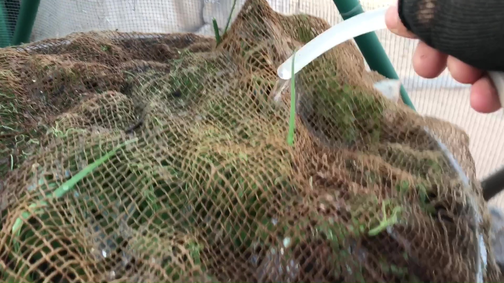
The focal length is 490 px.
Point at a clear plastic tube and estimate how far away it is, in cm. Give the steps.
Pixel: (334, 39)
Edge pixels: (277, 71), (387, 7)
Apparent size = sqrt((387 - 277)**2 + (71 - 7)**2) = 127 px
Real size ~ 8.3 cm
Depth = focal length * real size / apparent size = 490 * 8.3 / 127 = 32.0 cm
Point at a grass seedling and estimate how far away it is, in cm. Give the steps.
Pixel: (66, 186)
Edge pixels: (11, 229), (136, 138)
Apparent size = sqrt((136 - 11)**2 + (229 - 138)**2) = 155 px
Real size ~ 8.1 cm
Depth = focal length * real size / apparent size = 490 * 8.1 / 155 = 25.6 cm
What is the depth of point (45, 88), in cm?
34.9
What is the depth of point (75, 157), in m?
0.275
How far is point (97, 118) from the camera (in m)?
0.317
